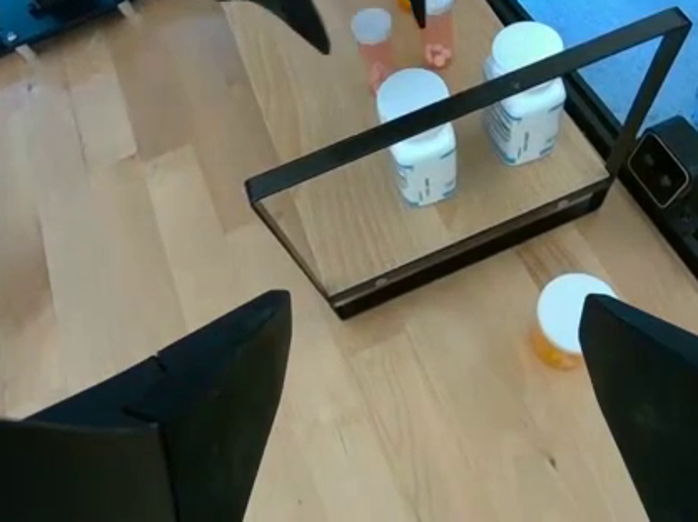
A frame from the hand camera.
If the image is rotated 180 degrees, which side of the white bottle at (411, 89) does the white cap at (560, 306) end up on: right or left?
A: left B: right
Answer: A: left
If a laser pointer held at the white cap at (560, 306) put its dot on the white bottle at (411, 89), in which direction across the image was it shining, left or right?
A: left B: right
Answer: A: left
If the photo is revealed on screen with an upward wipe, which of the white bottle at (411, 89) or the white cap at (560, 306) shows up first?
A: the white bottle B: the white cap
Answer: B: the white cap
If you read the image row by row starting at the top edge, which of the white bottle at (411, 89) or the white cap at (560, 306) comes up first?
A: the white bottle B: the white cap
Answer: A: the white bottle
